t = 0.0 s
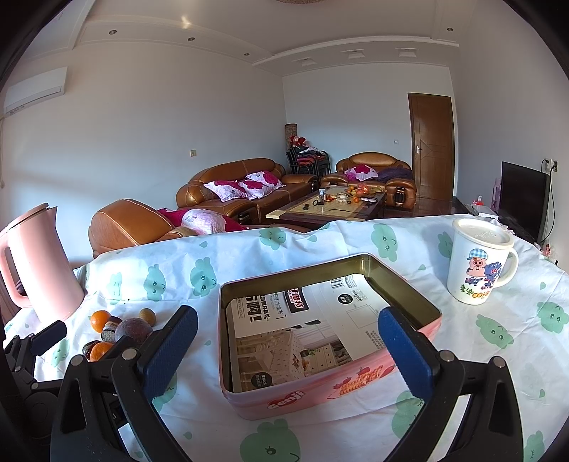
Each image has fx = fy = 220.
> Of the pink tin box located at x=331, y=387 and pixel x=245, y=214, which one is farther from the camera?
pixel x=245, y=214
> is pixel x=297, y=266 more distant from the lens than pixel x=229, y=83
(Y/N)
N
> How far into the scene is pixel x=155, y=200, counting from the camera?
220.2 cm
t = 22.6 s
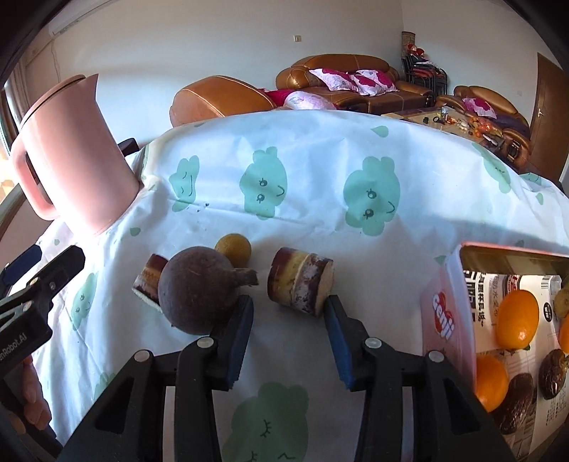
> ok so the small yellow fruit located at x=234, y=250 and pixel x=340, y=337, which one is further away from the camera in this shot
the small yellow fruit located at x=234, y=250
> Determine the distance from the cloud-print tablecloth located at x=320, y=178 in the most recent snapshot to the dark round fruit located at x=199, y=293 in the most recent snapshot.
12.5 cm
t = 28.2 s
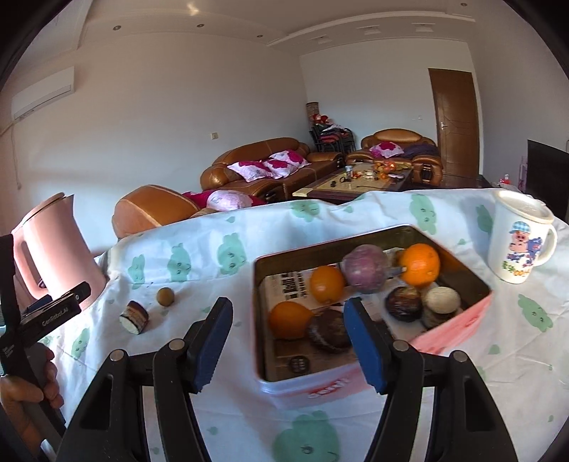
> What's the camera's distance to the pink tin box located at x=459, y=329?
11.8 cm
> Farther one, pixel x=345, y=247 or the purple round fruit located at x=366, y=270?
pixel x=345, y=247
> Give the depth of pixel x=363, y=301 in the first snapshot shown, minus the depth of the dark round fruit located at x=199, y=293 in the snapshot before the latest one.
16.6 cm
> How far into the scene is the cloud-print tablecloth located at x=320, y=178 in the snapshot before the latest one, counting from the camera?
16.8 cm
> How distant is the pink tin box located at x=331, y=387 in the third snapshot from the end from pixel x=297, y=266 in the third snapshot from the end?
18.7 cm
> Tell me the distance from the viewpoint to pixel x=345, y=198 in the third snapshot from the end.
198.9 cm
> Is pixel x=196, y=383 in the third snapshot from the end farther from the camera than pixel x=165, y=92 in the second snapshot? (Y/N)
N
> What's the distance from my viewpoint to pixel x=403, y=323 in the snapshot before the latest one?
11.0 cm
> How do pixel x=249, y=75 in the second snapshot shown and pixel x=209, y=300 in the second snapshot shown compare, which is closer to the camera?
pixel x=209, y=300 in the second snapshot shown
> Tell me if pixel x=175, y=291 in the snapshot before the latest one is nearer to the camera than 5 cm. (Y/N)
N
